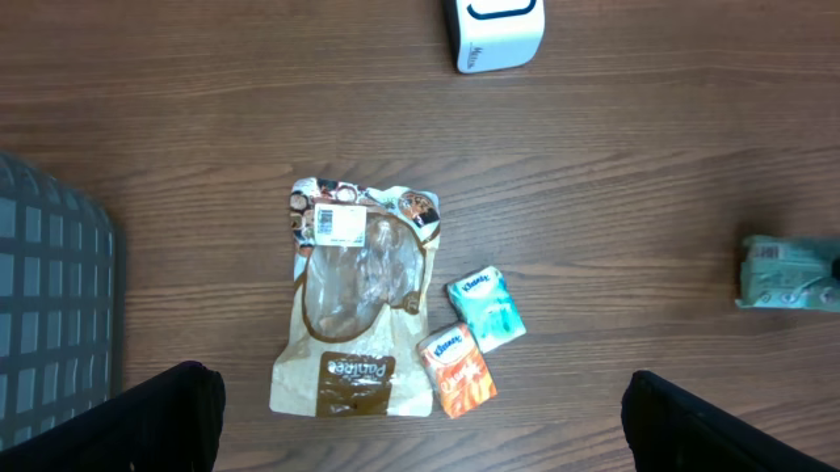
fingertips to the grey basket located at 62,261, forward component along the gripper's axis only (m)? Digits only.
0.20
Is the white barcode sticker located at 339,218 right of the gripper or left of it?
left
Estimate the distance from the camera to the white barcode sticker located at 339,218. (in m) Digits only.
0.41
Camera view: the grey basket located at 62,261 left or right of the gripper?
left
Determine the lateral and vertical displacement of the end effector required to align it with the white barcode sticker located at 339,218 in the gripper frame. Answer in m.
left by 0.08 and down by 0.09
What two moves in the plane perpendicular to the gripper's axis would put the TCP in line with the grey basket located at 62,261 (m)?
left by 0.27 and down by 0.08
